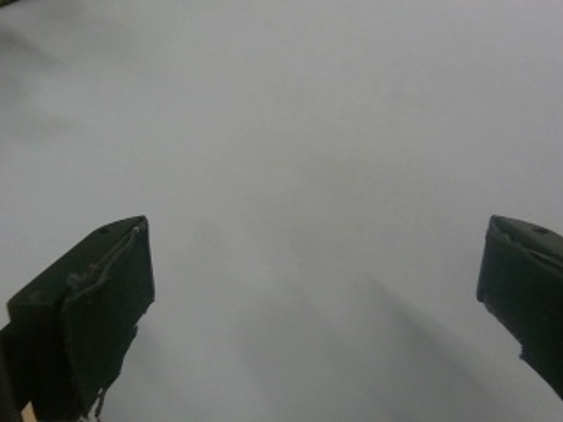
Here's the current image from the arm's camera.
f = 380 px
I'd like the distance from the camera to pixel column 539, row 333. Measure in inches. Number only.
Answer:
2.9
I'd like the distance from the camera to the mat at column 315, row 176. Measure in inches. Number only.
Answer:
6.2
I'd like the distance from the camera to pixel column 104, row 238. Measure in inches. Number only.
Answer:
3.2
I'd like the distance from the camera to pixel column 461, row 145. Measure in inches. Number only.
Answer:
6.4
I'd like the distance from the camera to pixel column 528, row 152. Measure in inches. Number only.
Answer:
6.2
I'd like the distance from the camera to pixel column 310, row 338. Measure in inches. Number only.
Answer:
4.8
